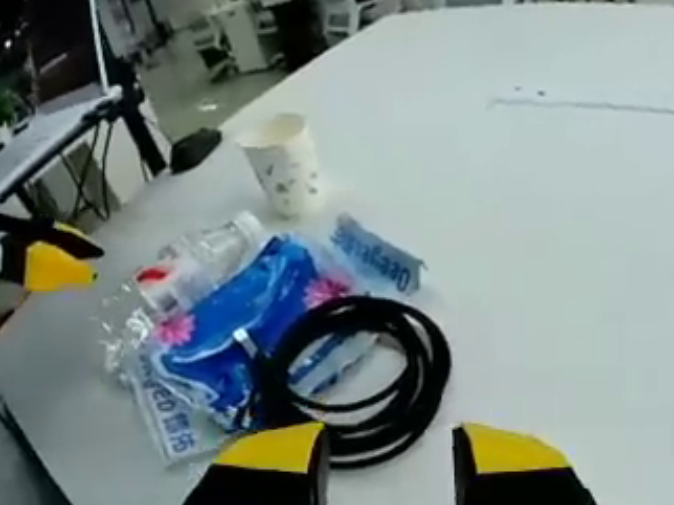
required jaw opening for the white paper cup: 5.7 centimetres
